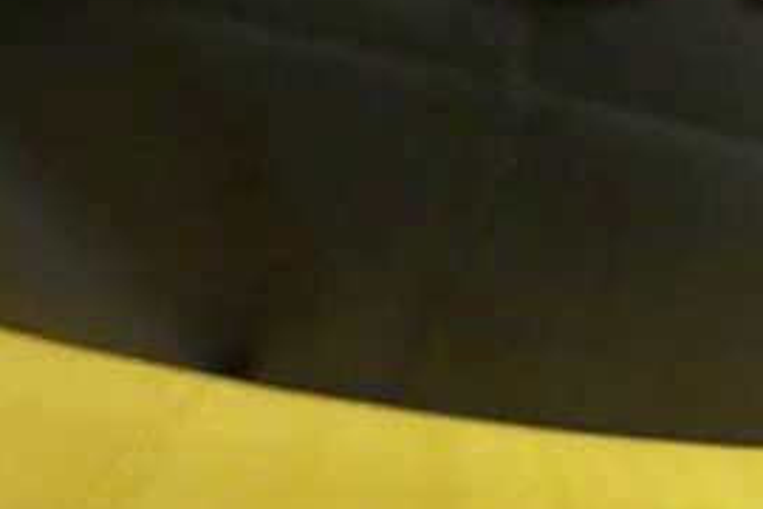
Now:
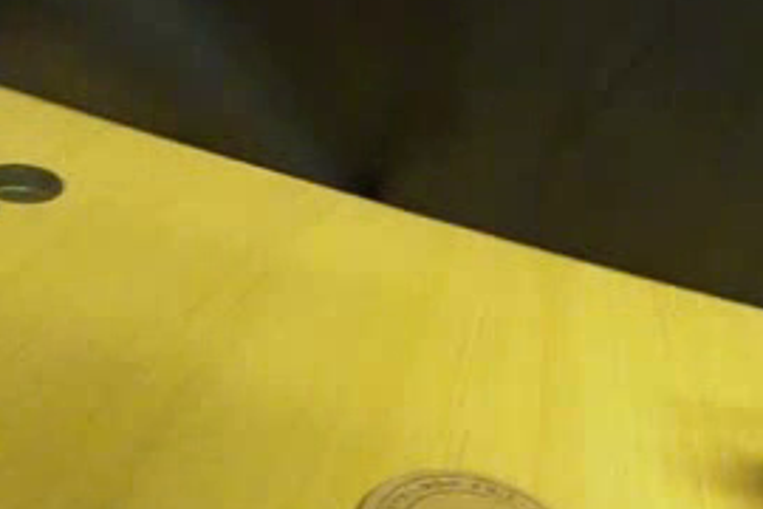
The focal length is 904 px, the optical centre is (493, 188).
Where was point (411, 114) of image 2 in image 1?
[265, 291]
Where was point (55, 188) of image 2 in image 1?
out of view
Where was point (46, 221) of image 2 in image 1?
out of view
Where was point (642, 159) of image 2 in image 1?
[510, 313]
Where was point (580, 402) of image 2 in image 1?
out of view
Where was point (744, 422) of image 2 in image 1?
out of view
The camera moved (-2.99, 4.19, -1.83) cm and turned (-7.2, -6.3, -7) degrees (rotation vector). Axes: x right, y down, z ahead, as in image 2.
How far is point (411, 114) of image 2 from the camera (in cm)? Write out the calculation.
In image 1: (265, 291)
Lens distortion: too large to triangulate
Depth by eye ~ 56.3 cm
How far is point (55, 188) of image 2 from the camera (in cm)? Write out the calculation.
In image 1: out of view, so can't triangulate
Depth by eye ~ 48.7 cm
